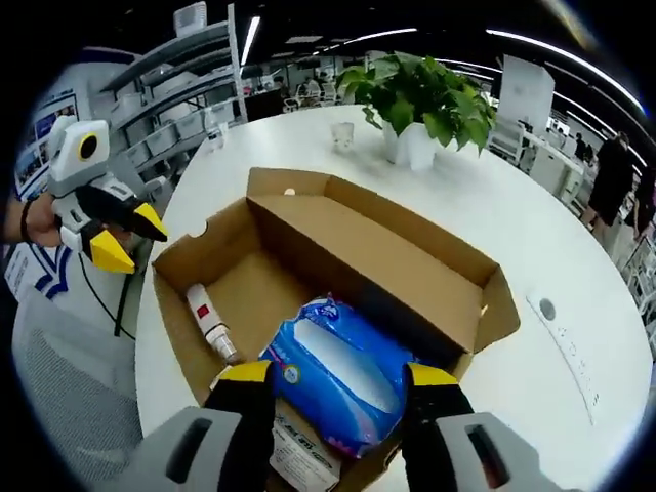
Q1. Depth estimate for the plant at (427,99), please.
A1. 318 mm.

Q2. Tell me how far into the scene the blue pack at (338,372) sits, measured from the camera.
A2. 142 mm.

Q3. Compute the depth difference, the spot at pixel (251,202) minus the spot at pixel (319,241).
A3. 55 mm.

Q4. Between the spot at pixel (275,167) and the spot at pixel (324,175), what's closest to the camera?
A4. The spot at pixel (324,175).

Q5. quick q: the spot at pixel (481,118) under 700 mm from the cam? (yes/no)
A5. Yes.

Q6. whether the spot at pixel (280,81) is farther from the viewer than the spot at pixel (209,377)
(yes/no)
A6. Yes.

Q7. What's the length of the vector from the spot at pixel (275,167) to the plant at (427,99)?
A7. 409 mm.

